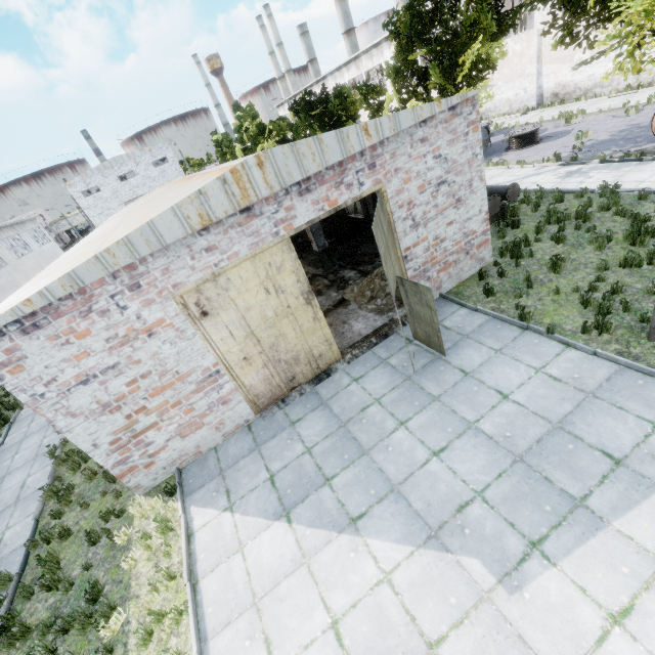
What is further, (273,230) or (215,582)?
(273,230)

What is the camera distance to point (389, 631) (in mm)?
4570

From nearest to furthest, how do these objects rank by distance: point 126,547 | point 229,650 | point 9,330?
point 229,650, point 9,330, point 126,547

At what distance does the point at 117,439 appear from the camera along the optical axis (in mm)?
7492

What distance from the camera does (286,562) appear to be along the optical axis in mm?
5777

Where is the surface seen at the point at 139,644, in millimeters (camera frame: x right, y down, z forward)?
(-3185, 5372, 5555)

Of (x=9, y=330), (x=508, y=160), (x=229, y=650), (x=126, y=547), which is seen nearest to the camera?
(x=229, y=650)

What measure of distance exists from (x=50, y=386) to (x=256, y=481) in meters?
4.61

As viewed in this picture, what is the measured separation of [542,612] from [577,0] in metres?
12.0

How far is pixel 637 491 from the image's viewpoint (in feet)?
15.9

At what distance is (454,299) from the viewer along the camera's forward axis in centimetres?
995

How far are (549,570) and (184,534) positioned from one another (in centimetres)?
647

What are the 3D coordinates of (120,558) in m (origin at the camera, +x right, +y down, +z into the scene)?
(-4.44, 4.95, 7.02)

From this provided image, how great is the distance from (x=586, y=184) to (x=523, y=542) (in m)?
14.4

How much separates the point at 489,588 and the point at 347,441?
138 inches

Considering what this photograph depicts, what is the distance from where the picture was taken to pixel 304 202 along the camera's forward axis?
7.54 m

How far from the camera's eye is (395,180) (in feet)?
27.6

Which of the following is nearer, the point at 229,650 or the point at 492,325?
the point at 229,650

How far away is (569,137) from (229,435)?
23.5 meters

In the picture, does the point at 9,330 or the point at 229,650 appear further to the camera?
the point at 9,330

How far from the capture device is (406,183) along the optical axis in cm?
859

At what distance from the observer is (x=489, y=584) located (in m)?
4.59

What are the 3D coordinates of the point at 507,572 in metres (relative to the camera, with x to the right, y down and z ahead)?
(2.54, 3.47, 4.63)
